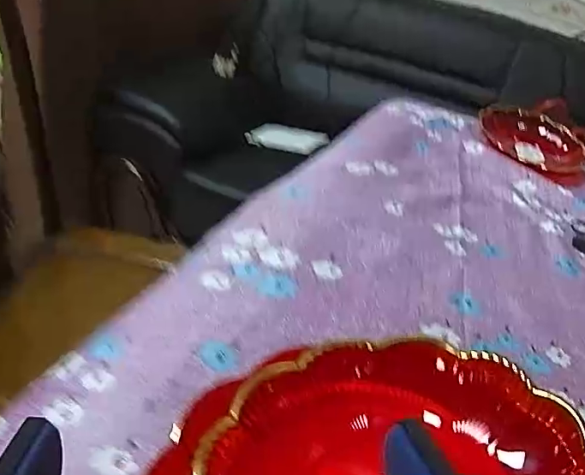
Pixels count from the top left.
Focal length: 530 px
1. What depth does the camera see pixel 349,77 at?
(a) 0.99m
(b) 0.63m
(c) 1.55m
c
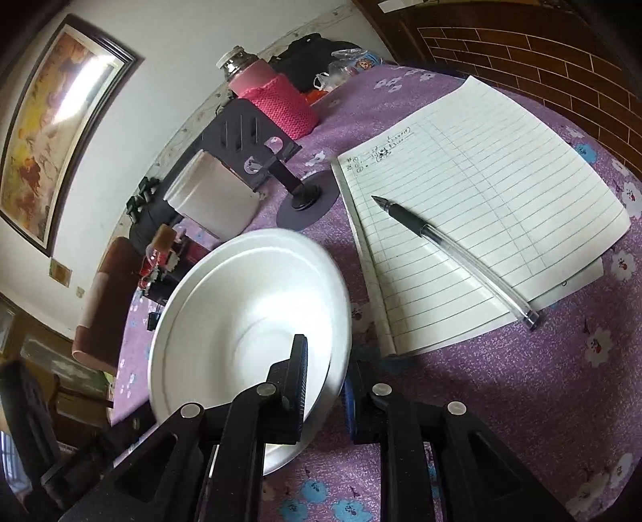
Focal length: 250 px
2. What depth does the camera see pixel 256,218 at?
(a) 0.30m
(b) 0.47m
a
